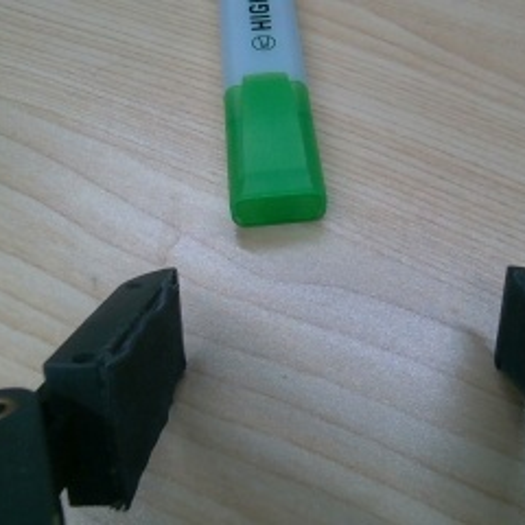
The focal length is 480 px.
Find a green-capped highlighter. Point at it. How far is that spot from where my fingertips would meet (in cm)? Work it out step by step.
Where the fingertips would meet: pixel (336, 289), depth ≈ 11.2 cm
Green-capped highlighter: pixel (272, 132), depth ≈ 12.3 cm
Ahead = object depth - fingertip depth = 12.3 - 11.2 = 1.1 cm
Right of the fingertips ≈ -1.6 cm
Down from the fingertips ≈ -4.0 cm
Straight-line distance = √(ahead² + right² + down²) = √(1.1² + (-1.6)² + (-4.0)²) = 4.4 cm
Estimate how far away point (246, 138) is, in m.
0.122
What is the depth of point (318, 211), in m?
0.121
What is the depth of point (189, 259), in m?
0.122
